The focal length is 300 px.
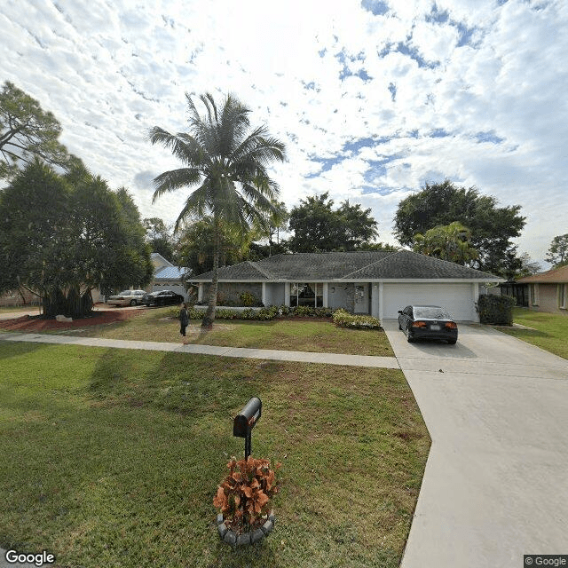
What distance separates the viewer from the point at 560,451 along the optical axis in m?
4.34

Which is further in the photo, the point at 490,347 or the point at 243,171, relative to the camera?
the point at 243,171

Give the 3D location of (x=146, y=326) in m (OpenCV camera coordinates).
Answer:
(-7.37, 2.27, 16.12)

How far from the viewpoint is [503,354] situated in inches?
389

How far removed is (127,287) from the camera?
2044cm

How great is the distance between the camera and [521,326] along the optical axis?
16.2 metres

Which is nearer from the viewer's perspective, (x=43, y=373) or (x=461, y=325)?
(x=43, y=373)

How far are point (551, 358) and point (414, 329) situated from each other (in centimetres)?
401

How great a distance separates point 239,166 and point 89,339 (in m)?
10.5

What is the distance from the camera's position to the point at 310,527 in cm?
301

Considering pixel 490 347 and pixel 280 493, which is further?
pixel 490 347

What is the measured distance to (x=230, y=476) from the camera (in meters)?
2.91

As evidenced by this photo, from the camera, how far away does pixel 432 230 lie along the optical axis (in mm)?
25906

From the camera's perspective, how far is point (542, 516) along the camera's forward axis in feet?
10.2

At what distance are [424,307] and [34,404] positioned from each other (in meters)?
12.7

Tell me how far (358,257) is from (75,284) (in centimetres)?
1999

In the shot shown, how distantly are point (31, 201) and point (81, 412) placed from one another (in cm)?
1731

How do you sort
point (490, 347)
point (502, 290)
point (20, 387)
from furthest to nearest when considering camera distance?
point (502, 290), point (490, 347), point (20, 387)

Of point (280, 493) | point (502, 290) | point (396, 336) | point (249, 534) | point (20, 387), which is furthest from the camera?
point (502, 290)

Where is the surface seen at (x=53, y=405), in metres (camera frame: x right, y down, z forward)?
(-4.73, 2.49, 6.16)

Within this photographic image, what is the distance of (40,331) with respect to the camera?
15.4m

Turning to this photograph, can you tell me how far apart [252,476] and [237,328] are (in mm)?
12246

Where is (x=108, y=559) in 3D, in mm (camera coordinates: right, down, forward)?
(-1545, 2429, 2643)
